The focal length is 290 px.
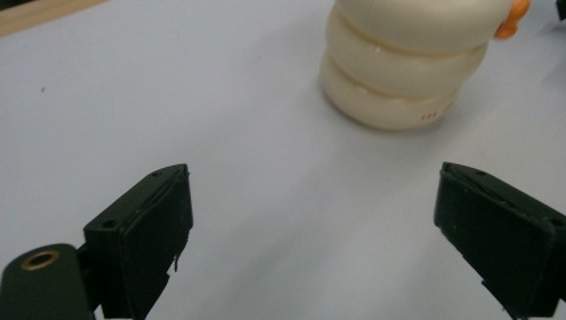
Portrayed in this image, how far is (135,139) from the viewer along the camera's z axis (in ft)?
0.68

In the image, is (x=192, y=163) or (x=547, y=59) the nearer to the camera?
(x=192, y=163)

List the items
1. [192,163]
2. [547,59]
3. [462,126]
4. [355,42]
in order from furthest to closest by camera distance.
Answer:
[547,59] → [462,126] → [192,163] → [355,42]

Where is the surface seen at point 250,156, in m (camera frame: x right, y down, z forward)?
(-0.023, -0.002, 0.200)

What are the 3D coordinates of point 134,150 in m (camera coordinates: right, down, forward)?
(-0.104, -0.007, 0.201)

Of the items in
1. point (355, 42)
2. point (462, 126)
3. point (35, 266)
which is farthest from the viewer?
point (462, 126)

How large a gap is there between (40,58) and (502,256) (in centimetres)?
34.3

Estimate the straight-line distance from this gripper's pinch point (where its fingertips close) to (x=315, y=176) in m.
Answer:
0.08

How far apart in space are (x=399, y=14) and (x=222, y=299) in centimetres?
17.0

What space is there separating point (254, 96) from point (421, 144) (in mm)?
130

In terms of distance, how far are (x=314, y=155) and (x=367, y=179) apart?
0.128 ft

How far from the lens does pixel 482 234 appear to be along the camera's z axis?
74 mm

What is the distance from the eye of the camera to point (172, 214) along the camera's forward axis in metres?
0.08

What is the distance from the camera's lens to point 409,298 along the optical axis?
153 millimetres

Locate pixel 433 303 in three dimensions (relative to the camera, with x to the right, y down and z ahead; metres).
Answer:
(0.079, 0.075, 0.151)

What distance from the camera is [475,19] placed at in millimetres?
137

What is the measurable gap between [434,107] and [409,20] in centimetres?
7.1

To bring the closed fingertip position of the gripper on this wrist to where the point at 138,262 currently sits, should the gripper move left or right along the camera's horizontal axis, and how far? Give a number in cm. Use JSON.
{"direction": "left", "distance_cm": 4.2}

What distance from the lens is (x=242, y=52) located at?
0.26 metres

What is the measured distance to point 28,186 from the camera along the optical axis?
18.5 centimetres

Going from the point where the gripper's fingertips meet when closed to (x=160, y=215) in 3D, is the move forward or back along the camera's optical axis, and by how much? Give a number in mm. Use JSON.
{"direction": "back", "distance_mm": 39}

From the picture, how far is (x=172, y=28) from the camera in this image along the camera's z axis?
0.28m

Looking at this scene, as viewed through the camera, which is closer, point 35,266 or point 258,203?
point 35,266

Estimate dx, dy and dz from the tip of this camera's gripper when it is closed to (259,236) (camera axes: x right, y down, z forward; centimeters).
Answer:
(-2.3, 3.7, 5.6)

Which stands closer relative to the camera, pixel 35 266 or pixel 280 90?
pixel 35 266

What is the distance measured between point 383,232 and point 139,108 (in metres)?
0.20

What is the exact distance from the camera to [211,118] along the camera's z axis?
0.22m
